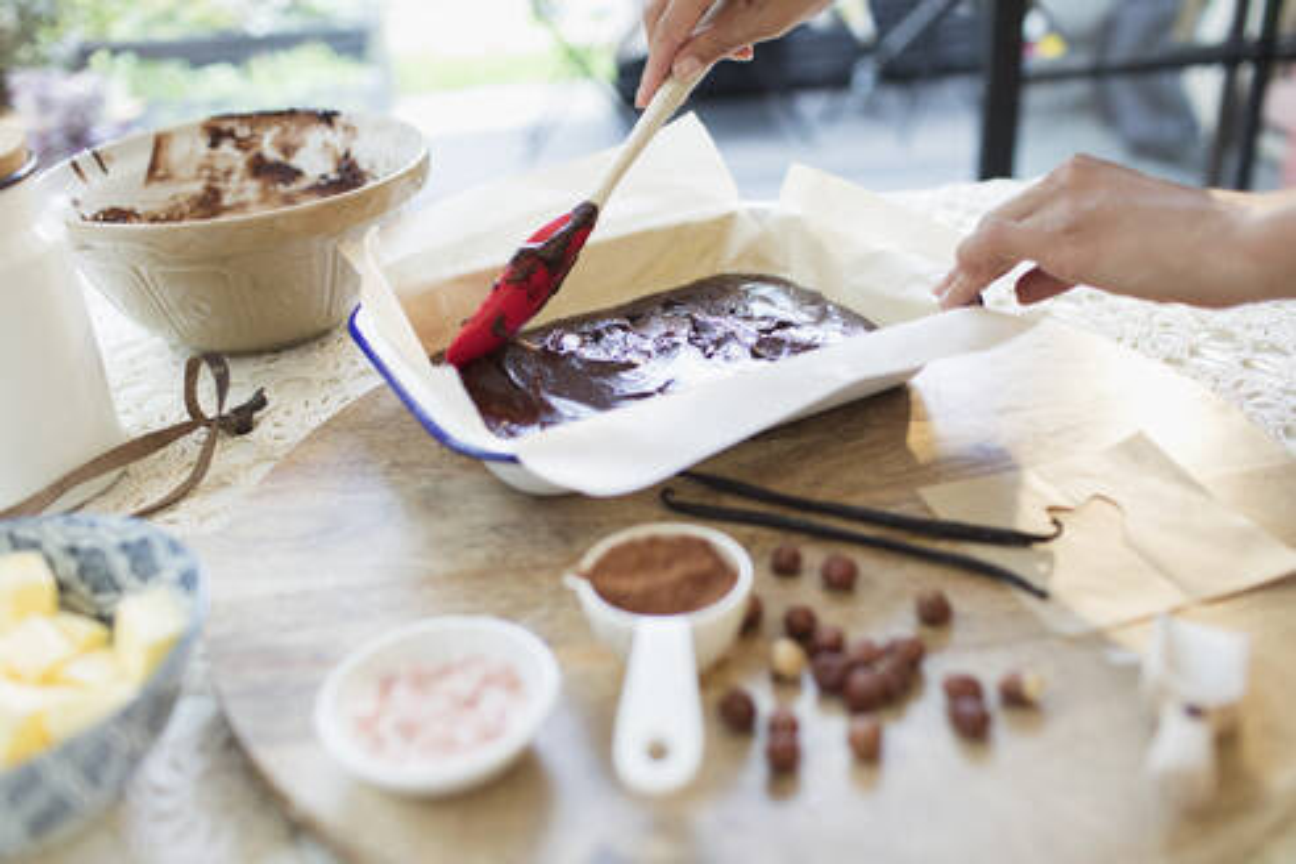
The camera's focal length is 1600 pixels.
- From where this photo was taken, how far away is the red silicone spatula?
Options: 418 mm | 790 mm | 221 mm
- 790 mm
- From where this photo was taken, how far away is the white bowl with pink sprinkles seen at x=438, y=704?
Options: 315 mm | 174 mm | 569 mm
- 569 mm
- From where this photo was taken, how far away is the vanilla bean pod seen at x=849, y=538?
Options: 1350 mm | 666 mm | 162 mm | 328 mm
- 666 mm
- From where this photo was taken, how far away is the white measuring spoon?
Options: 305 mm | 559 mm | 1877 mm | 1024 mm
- 559 mm
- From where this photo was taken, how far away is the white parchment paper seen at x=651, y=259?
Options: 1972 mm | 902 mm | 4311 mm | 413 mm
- 902 mm
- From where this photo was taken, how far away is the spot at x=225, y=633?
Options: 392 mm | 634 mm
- 634 mm
